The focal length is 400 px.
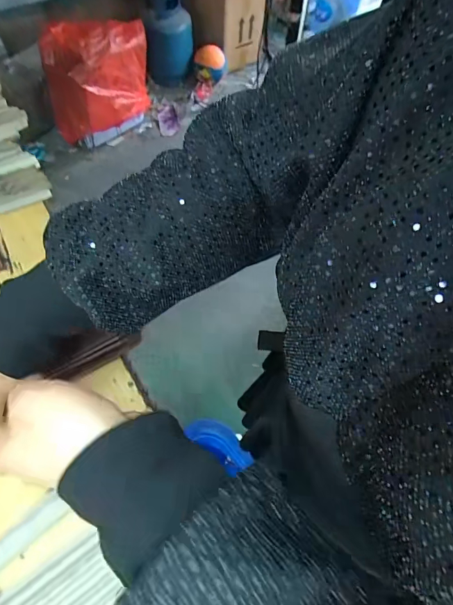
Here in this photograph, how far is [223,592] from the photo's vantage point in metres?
0.158

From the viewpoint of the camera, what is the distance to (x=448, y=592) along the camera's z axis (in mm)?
146

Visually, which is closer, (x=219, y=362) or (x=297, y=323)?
(x=297, y=323)

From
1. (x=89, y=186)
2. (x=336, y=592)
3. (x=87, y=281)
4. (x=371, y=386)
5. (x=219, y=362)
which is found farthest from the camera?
(x=89, y=186)

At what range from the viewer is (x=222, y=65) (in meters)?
1.831

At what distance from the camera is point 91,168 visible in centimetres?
168.0

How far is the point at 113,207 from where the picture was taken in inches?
10.83

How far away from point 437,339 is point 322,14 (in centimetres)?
242.0

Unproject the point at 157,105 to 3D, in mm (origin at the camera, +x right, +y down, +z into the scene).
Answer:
(-303, -865, 1748)

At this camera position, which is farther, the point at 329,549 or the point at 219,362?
the point at 219,362

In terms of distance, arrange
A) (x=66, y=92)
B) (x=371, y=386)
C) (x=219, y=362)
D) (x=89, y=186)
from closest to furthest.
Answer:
(x=371, y=386) < (x=219, y=362) < (x=66, y=92) < (x=89, y=186)

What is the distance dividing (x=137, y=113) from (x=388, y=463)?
177.2cm

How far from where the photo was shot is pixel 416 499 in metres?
0.164

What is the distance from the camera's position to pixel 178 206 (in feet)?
0.880

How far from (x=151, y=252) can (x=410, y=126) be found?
0.557 ft

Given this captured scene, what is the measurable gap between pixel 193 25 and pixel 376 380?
6.392 feet

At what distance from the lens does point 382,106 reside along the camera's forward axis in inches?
8.06

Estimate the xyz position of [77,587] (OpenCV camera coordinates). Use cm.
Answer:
(-10.2, 19.5, 27.2)

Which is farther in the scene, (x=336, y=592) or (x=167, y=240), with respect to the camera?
(x=167, y=240)

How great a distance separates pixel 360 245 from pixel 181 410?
1185mm

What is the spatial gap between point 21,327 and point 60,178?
1.580 m

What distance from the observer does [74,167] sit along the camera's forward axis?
1663 millimetres

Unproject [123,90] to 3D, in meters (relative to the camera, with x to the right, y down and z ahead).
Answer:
(-0.405, -0.831, 1.563)
